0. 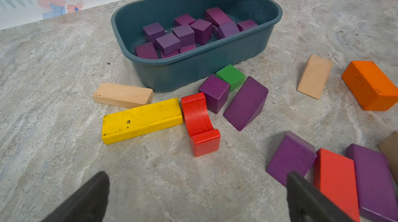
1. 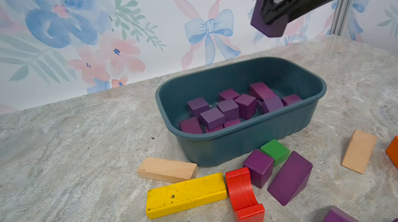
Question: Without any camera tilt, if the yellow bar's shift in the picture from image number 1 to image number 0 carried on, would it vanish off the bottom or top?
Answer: Top

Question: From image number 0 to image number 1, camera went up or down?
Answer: Up

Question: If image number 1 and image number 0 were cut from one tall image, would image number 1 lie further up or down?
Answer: Up

